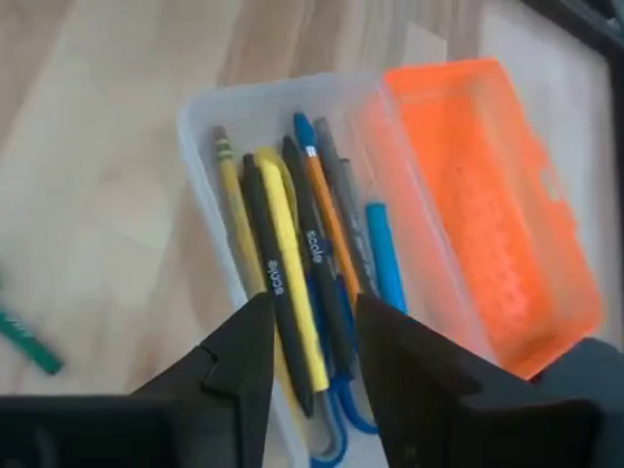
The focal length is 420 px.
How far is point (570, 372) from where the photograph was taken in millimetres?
308

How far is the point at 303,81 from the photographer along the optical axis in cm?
23.8

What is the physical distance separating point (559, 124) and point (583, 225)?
0.100 metres

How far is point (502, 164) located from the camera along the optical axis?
13.81 inches

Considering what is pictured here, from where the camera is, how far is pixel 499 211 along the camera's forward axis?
0.346m

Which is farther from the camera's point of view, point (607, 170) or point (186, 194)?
point (607, 170)

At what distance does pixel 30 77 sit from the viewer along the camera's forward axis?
20.1 cm

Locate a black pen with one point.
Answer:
[282, 325]

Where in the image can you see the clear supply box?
[199,130]

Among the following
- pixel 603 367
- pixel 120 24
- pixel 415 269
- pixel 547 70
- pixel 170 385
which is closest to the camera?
pixel 170 385

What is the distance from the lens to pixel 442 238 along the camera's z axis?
261mm

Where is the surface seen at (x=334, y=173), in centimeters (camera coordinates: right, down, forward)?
(1.3, -3.7, 26.1)

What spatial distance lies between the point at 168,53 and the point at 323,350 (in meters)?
0.190

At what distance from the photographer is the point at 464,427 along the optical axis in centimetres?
5.8

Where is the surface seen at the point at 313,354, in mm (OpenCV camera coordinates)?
(0, 62, 218)

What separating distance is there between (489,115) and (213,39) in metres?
0.223

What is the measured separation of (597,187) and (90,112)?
17.69 inches

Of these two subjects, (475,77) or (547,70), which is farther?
(547,70)

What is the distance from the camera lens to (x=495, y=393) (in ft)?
0.201
